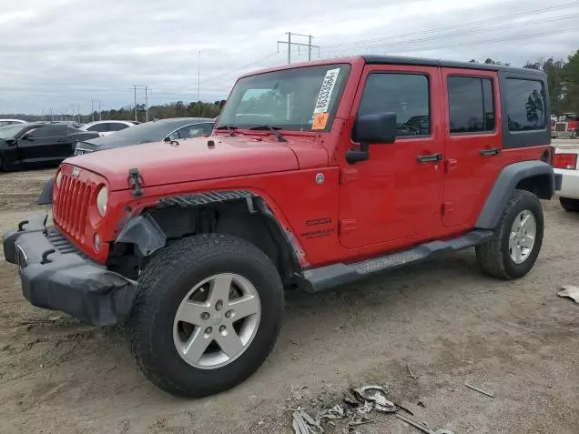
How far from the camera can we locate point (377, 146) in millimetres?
3576

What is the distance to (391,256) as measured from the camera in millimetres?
3932

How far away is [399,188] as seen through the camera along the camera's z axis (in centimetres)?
379

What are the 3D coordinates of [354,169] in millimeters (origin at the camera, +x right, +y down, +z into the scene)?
(442, -322, 3472)

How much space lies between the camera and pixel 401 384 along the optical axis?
3082 millimetres

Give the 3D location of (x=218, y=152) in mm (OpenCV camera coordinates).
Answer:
(-436, -395, 3122)

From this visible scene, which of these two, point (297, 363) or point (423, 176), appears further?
point (423, 176)

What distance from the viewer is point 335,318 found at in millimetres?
4042

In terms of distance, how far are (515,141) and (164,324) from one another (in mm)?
3714

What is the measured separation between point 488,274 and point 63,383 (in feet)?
12.6

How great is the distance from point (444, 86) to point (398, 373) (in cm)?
231

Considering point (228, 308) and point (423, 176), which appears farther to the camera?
point (423, 176)

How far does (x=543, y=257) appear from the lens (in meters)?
5.78

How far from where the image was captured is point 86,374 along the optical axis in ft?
10.5

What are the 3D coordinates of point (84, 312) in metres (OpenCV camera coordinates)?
(-1.01, 0.47, 2.52)

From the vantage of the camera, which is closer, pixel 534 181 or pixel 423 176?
pixel 423 176

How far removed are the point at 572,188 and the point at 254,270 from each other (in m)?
5.86

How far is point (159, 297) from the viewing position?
2626mm

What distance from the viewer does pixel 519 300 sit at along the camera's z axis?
4.48 metres

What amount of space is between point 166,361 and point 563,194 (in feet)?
21.2

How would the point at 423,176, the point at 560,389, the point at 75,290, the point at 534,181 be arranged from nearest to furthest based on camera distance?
the point at 75,290
the point at 560,389
the point at 423,176
the point at 534,181

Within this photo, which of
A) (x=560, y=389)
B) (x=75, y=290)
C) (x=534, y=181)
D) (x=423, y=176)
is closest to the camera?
(x=75, y=290)

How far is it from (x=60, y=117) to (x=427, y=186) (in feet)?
252
